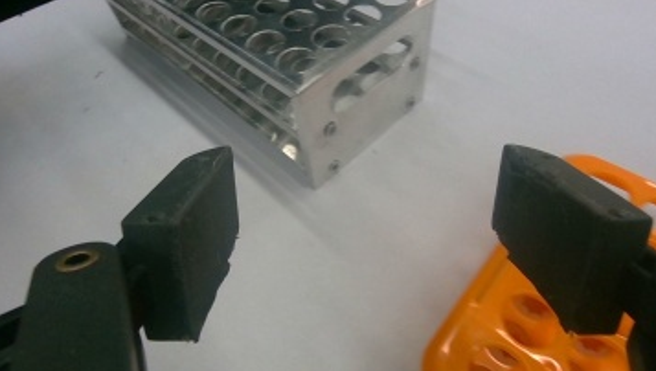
What's the difference between how far point (98,160) is and how far point (405,324) is from the camera? Use a full sentence.
=> Point (98,160) is more remote from the camera than point (405,324) by 8.0 centimeters.
What's the difference between how far point (322,67) is and how far point (577,360) is from the camera? Use a full sentence.
=> Point (322,67) is more remote from the camera than point (577,360) by 5.7 centimeters.
What's the difference between how far point (447,28) is and how far point (116,230) is from the camera? Use a full sentence.
=> Point (447,28) is more remote from the camera than point (116,230) by 7.9 centimeters.
30 centimeters: is point (524,351) farther than that from the camera? Answer yes or no.
=> No.
What distance is there between point (447,28) and point (322,67)? Use a full sentence.
=> In the real scene, point (447,28) and point (322,67) are separated by 17.5 centimeters, point to point.
